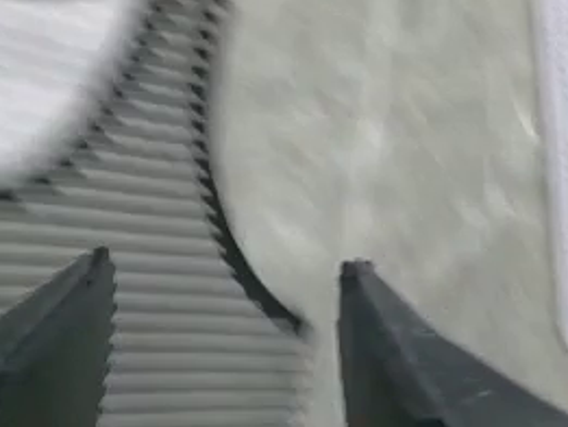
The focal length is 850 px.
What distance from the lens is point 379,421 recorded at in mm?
101

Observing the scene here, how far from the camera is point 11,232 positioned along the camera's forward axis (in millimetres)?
379

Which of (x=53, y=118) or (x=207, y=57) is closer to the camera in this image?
(x=53, y=118)

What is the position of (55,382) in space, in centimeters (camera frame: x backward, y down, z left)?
(-10.9, 2.2, 2.9)

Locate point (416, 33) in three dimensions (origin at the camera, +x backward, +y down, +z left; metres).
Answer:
(-0.554, -0.117, -0.086)

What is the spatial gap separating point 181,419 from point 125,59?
18.0 cm

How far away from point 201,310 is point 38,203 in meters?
0.101

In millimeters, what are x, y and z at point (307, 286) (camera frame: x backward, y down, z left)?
(-479, 40, -13)

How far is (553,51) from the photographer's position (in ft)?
1.998

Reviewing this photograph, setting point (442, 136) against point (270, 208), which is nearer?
point (270, 208)

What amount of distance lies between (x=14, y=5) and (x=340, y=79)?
0.200 meters

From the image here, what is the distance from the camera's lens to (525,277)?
597mm

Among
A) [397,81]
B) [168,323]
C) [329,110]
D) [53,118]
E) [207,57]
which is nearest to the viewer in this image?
[53,118]

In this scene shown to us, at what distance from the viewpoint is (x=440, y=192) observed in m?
0.553

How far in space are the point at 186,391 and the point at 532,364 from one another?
273 millimetres

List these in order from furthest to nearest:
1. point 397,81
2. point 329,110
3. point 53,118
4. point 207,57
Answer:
point 397,81
point 329,110
point 207,57
point 53,118

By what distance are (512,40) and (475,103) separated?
0.068m

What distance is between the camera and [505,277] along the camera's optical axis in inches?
22.98

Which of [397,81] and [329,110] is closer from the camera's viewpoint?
[329,110]

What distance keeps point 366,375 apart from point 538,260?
52.3 centimetres

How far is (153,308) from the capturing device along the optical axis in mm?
419

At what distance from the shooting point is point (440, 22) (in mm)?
569

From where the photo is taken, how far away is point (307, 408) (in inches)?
18.51
